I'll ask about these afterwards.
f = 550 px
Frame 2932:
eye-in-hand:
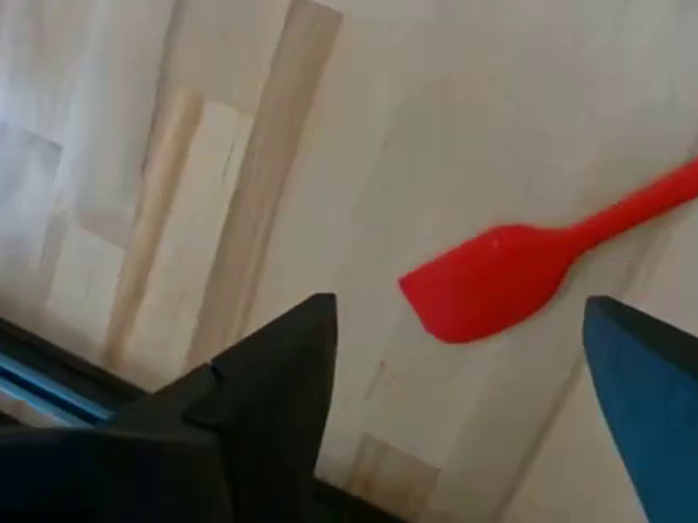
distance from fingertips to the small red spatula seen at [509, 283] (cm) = 11.3
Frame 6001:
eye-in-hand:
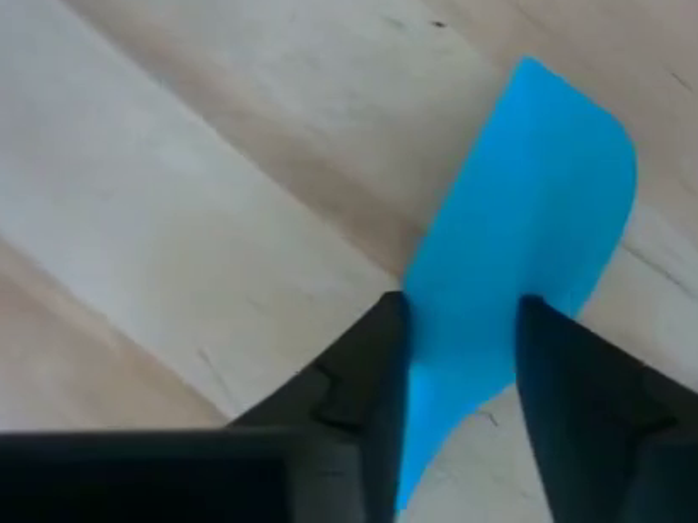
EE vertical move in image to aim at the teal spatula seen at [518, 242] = up
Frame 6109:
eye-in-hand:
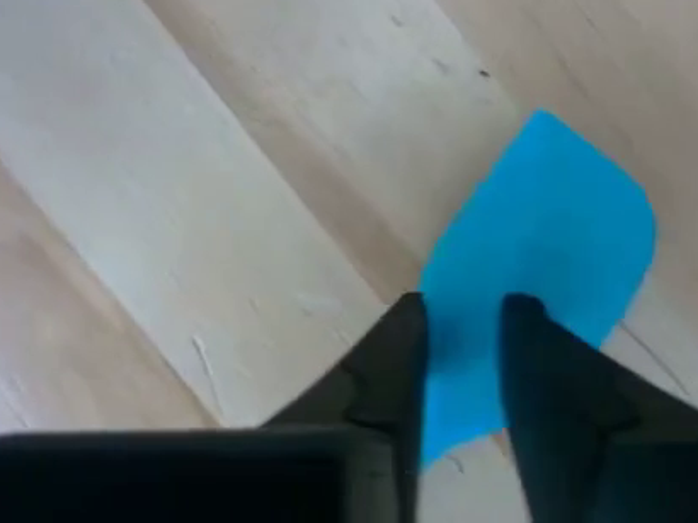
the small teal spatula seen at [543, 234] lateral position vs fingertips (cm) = right: 1.5
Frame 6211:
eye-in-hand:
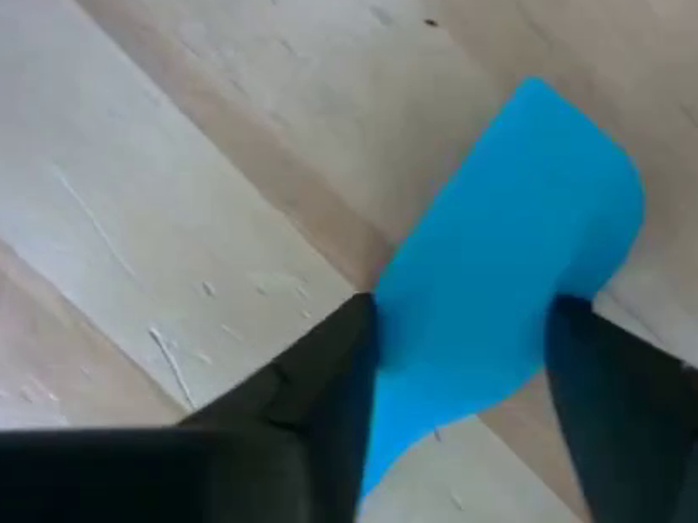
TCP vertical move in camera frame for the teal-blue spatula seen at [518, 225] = up
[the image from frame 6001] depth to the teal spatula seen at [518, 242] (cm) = 10.3
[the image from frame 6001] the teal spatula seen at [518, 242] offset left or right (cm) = right: 1.0
